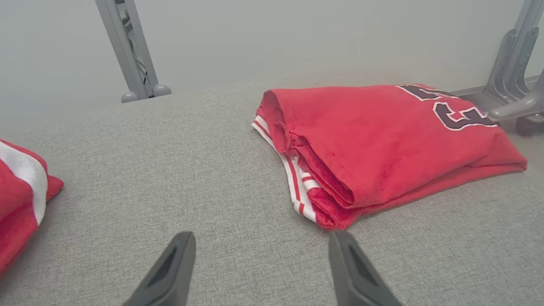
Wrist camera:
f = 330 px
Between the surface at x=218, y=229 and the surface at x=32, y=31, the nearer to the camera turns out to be the surface at x=218, y=229.
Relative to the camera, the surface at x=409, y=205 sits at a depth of 0.278 m.
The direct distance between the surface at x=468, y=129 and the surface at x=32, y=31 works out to 0.776 m.
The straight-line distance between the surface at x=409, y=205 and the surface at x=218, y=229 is 0.158 m.
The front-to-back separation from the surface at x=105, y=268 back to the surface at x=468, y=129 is 0.098 m.
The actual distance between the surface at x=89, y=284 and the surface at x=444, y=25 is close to 1.044 m.
